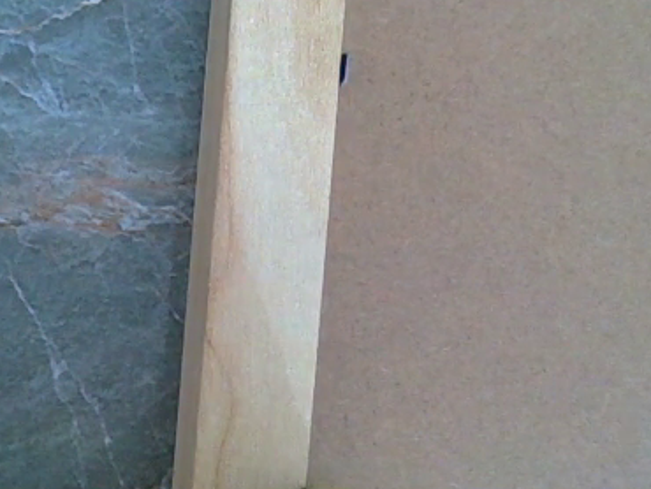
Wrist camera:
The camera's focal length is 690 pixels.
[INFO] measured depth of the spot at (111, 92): 9.4 cm
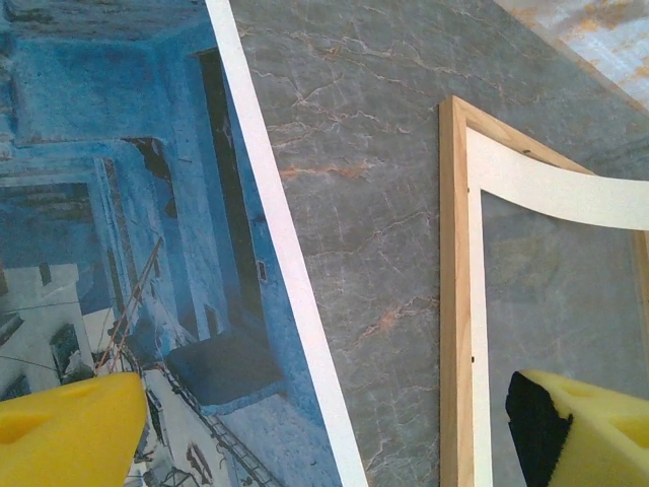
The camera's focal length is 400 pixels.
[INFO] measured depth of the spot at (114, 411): 8.2 cm
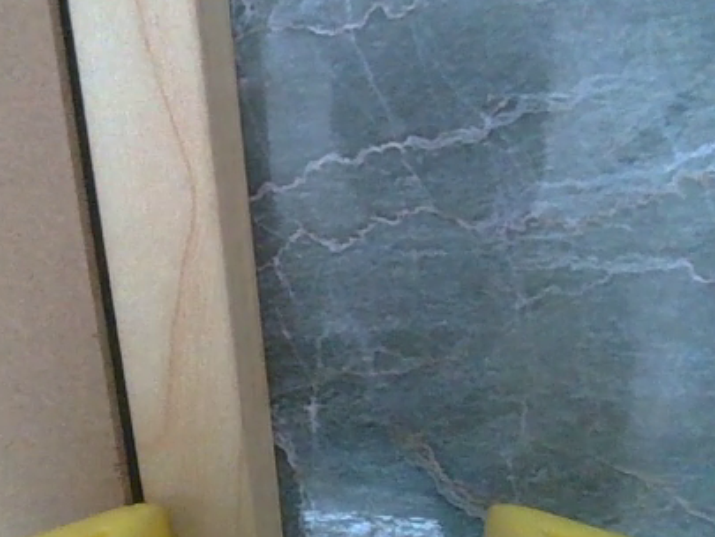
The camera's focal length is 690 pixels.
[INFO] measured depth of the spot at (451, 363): 9.7 cm
